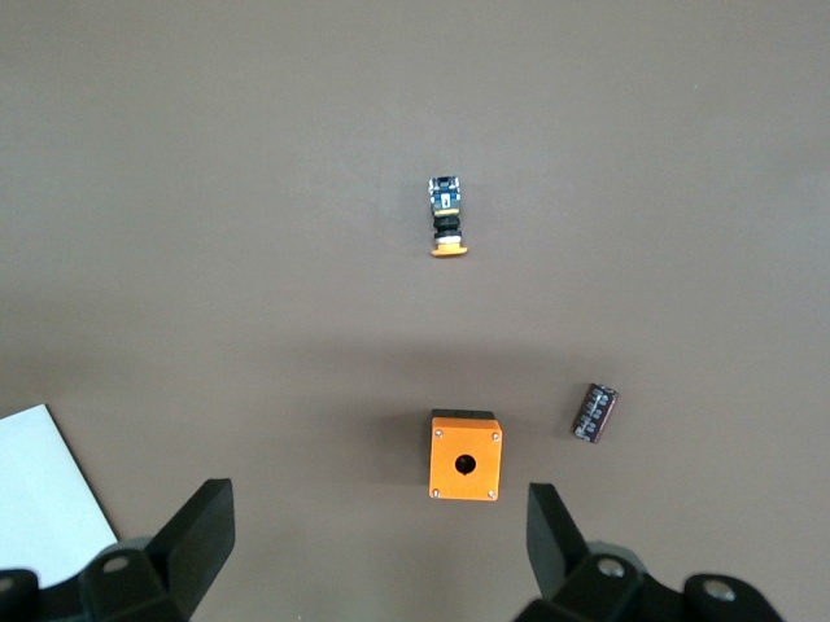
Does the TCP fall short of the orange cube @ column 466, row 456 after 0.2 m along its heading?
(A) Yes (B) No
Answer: A
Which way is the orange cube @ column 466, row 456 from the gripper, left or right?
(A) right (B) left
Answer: A
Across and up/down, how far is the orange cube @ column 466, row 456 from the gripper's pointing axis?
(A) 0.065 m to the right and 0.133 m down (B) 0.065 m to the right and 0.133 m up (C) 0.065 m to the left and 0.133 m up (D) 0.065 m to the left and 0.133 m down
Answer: A
